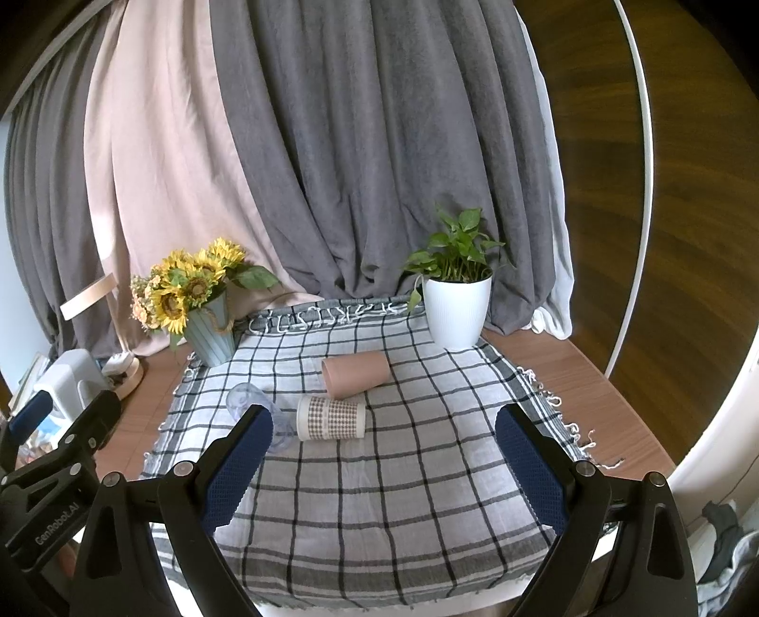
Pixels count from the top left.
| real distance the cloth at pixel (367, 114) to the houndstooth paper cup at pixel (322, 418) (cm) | 55.3 |
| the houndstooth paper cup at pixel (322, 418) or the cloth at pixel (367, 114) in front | houndstooth paper cup |
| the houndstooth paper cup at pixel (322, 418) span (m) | 0.099 |
